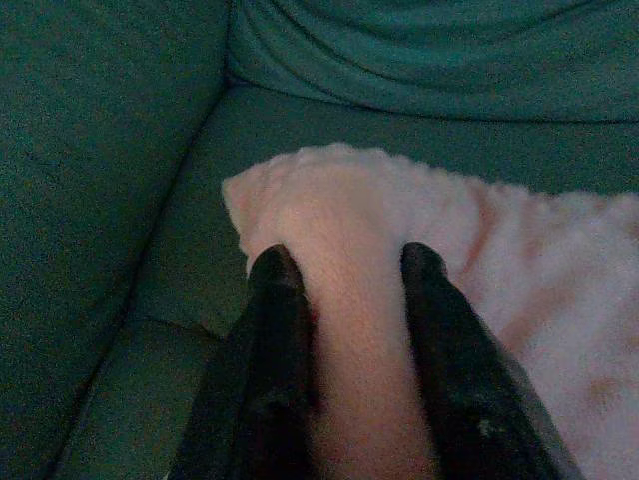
Which of the spot at pixel x=271, y=175 or the spot at pixel x=176, y=376 is the shorter distance from the camera? Answer in a sentence.
Comparing the spot at pixel x=271, y=175 and the spot at pixel x=176, y=376, the smaller distance from the camera belongs to the spot at pixel x=271, y=175.
Is the spot at pixel x=178, y=359 or is the spot at pixel x=169, y=20 the farther one from the camera? Answer in a sentence.
Of the spot at pixel x=178, y=359 and the spot at pixel x=169, y=20, the camera is farther from the spot at pixel x=169, y=20.
camera distance: the spot at pixel x=487, y=37 less than the spot at pixel x=373, y=207? Reply YES or NO.
NO.
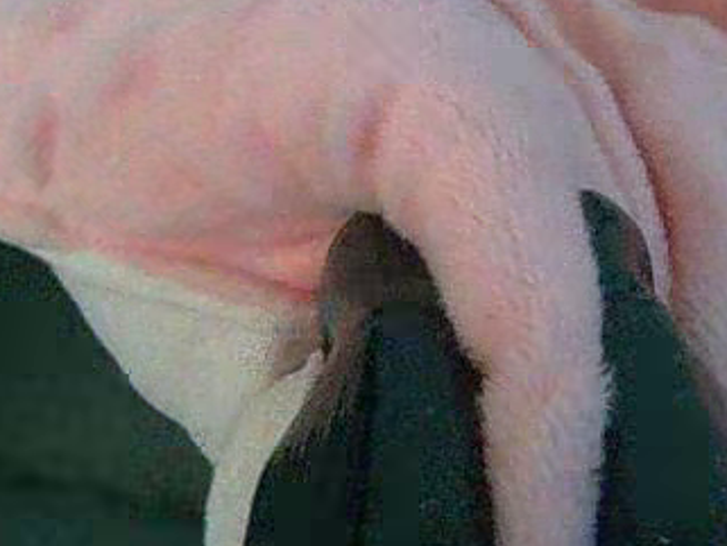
Which of the spot at pixel x=198, y=245 or the spot at pixel x=347, y=451 is the shorter distance from the camera? Answer in a sentence.
Comparing the spot at pixel x=198, y=245 and the spot at pixel x=347, y=451, the smaller distance from the camera belongs to the spot at pixel x=347, y=451.
Is the spot at pixel x=449, y=277 or is the spot at pixel x=105, y=100 the farther one from the camera? Answer in a sentence.
Of the spot at pixel x=449, y=277 and the spot at pixel x=105, y=100, the camera is farther from the spot at pixel x=105, y=100.
camera distance: the spot at pixel x=605, y=470 less than the spot at pixel x=161, y=393? Reply YES or NO.
YES.
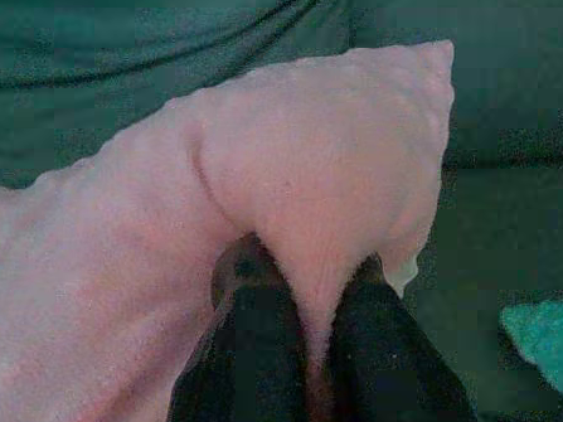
Which of the spot at pixel x=315, y=368 or the spot at pixel x=155, y=325 is the shorter distance from the camera? Answer in a sentence.
Comparing the spot at pixel x=315, y=368 and the spot at pixel x=155, y=325, the smaller distance from the camera belongs to the spot at pixel x=315, y=368.
Is the spot at pixel x=378, y=339 or is the spot at pixel x=145, y=374 the farther one from the camera? Answer in a sentence.
Of the spot at pixel x=378, y=339 and the spot at pixel x=145, y=374, the camera is farther from the spot at pixel x=145, y=374.
camera distance: the spot at pixel x=465, y=3 less than the spot at pixel x=314, y=232? Reply YES or NO.
NO.
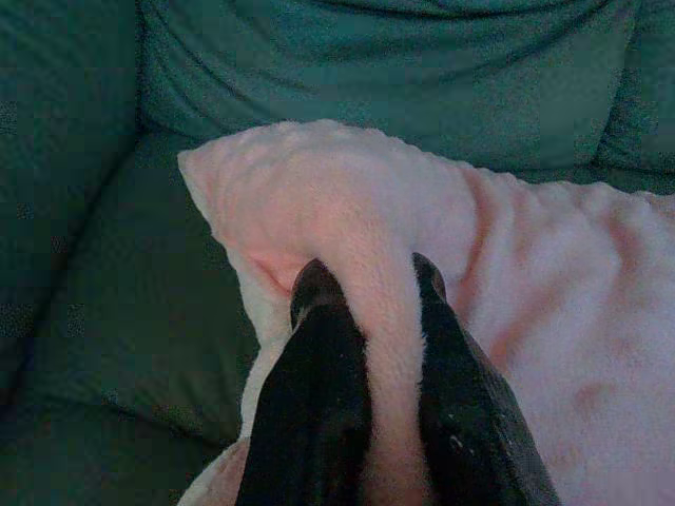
Which of the spot at pixel x=422, y=337 or the spot at pixel x=34, y=426 is the shorter distance from the camera? Answer in a sentence.
Comparing the spot at pixel x=422, y=337 and the spot at pixel x=34, y=426, the smaller distance from the camera belongs to the spot at pixel x=422, y=337.
Is the spot at pixel x=22, y=135 or is the spot at pixel x=63, y=22 the farther one from the camera? Answer in a sentence.
Of the spot at pixel x=22, y=135 and the spot at pixel x=63, y=22, the camera is farther from the spot at pixel x=63, y=22.
camera distance: the spot at pixel x=632, y=137 less than the spot at pixel x=437, y=371? Reply YES or NO.
NO.
